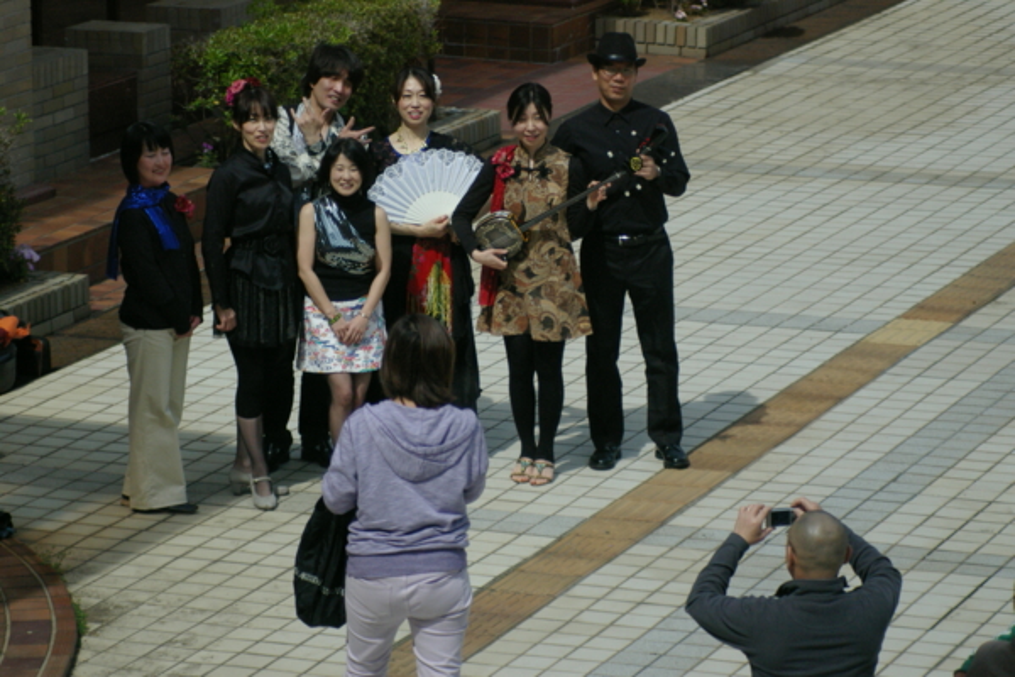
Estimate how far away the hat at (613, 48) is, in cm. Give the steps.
Opposite edges: (588, 61), (645, 59)
Physical size ≈ 23.8 cm
Size in pixels = √((645 - 588)² + (61 - 59)²) = 57 px
Focal length ≈ 4200 px
Distance from the camera = focal length · physical size / size in pixels = 4200 · 23.8 / 57 = 1753.7 cm
